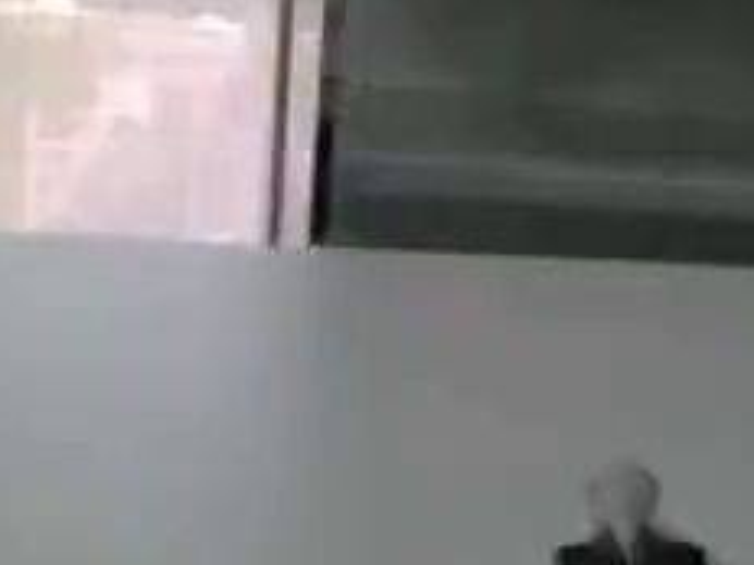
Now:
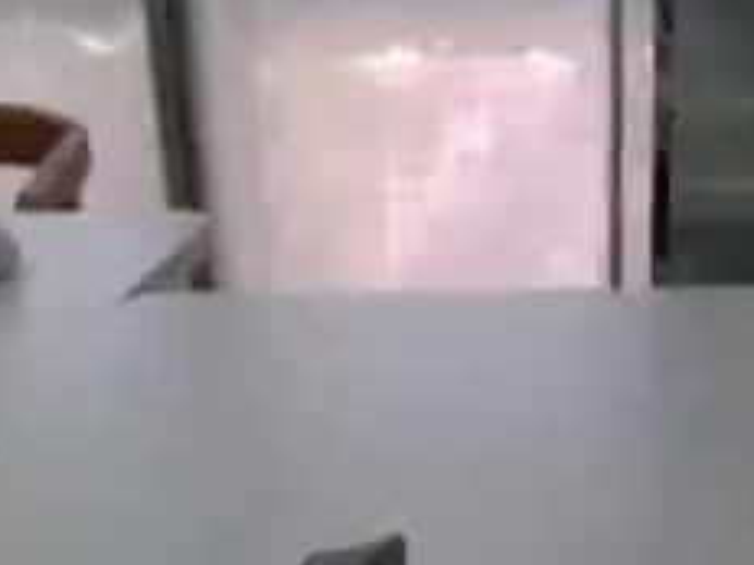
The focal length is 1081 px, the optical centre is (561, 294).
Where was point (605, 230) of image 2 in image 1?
[264, 198]
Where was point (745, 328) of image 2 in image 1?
[403, 292]
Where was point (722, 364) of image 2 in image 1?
[377, 326]
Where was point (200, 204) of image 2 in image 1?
out of view
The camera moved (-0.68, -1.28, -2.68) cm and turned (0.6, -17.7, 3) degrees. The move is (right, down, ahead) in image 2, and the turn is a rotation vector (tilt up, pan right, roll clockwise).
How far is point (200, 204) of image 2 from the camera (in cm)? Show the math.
Same point in image 1: out of view, so can't triangulate
Depth ≈ 177.4 cm
